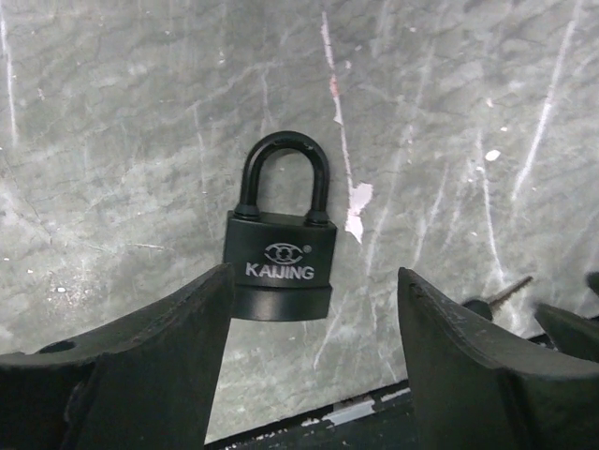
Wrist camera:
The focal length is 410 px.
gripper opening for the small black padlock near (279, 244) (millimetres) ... 50
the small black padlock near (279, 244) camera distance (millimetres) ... 185
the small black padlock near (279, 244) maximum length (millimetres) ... 89
